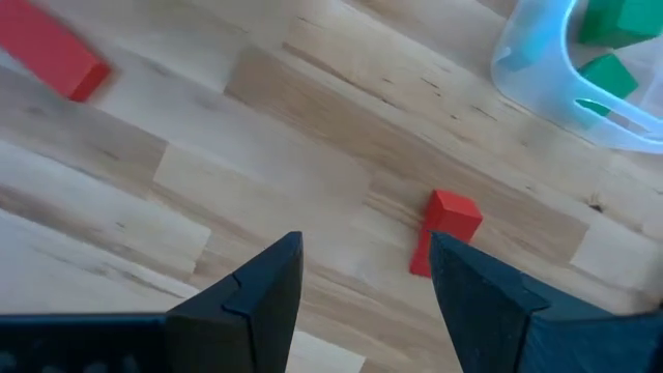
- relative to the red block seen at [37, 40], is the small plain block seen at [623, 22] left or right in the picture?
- right
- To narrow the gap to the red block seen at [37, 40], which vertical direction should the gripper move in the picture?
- up
